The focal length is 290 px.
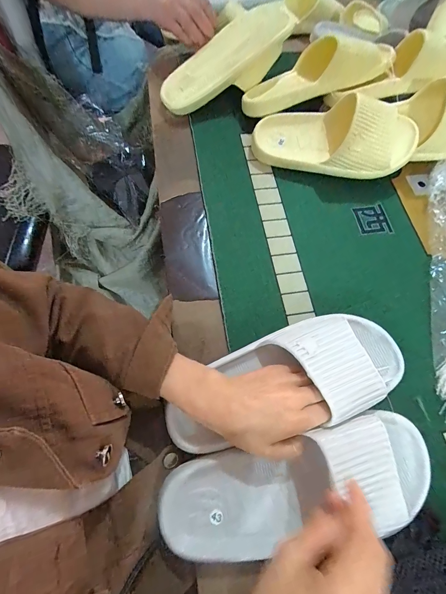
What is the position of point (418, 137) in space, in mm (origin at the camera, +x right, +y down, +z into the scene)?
(313, -255, 462)

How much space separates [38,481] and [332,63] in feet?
2.04

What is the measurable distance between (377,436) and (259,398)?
0.417 ft

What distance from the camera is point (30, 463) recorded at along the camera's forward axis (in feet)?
0.56

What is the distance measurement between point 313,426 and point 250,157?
0.43m

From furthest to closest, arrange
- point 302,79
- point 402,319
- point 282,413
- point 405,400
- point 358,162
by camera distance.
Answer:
point 302,79, point 358,162, point 402,319, point 405,400, point 282,413

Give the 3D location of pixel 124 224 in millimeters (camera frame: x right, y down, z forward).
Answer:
(-263, -194, 772)

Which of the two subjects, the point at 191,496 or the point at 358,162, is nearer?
the point at 191,496

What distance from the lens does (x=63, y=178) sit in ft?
2.33

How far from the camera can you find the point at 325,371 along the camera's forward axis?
29.8cm

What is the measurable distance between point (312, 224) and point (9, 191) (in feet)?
2.48

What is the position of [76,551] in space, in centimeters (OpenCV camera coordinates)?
(-10.4, 18.2, 20.6)

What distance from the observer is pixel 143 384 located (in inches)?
11.45

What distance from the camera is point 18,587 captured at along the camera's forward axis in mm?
161

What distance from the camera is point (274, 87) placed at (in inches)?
20.75

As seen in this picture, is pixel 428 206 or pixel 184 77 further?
pixel 184 77

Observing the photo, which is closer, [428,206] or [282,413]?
[282,413]

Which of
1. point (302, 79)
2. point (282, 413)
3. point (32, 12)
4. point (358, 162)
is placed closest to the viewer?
point (282, 413)

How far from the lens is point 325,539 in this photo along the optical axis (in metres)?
0.20

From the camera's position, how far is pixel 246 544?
0.28m

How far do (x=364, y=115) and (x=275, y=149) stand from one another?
0.13m

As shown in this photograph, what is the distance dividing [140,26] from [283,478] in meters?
1.01

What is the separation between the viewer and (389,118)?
0.44 metres
